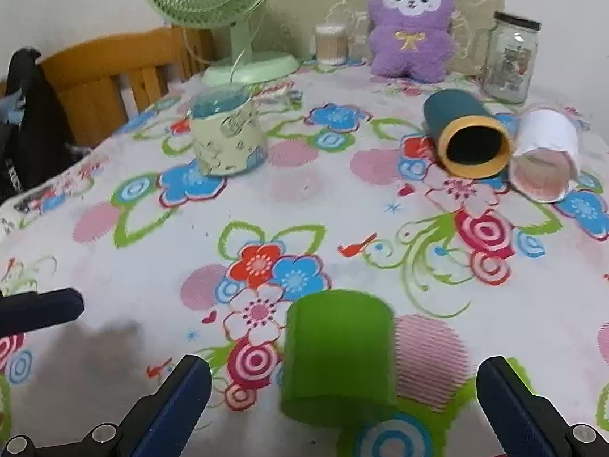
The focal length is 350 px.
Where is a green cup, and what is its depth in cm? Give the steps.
Location: (338, 352)
Opposite edges: (283, 356), (393, 361)
Apparent size = √((393 − 283)² + (361 − 356)²) = 110 px
True size ≈ 4.4 cm
Depth = focal length × true size ÷ apparent size = 350 × 4.4 ÷ 110 = 14.0 cm
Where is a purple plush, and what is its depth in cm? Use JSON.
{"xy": [410, 4], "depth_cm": 41.6}
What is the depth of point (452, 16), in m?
0.477
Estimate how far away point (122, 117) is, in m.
0.713
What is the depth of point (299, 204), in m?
0.265
